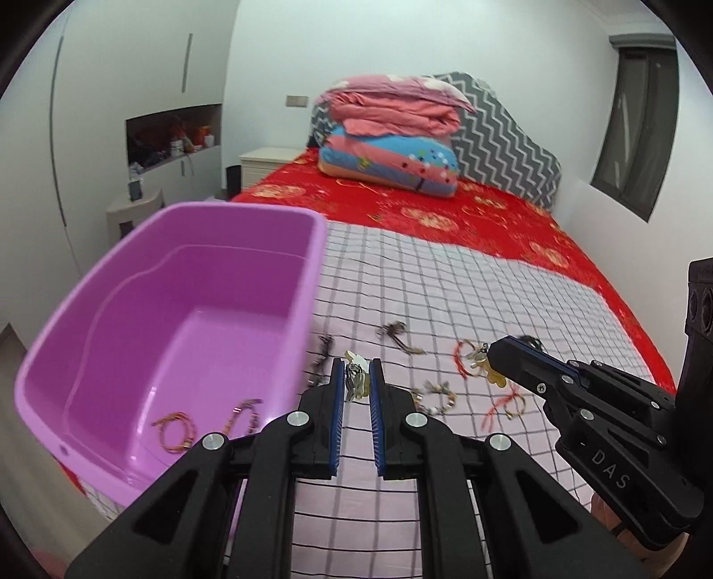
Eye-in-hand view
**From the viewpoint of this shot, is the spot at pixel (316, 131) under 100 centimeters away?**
No

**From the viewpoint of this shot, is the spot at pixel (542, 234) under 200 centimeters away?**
Yes

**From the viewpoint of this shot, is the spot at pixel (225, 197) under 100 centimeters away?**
No

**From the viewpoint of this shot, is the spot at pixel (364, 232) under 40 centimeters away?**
No

